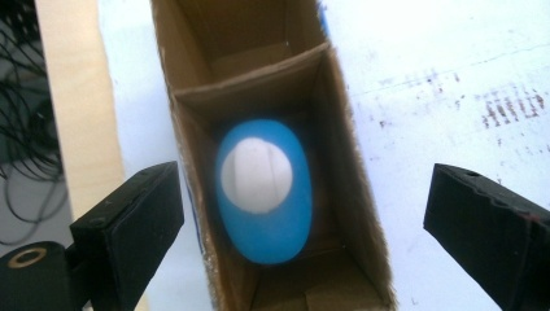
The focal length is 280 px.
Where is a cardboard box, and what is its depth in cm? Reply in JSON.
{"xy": [249, 58], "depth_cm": 33.1}
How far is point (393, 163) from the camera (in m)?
0.314
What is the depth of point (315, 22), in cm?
17.8
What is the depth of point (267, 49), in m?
0.331
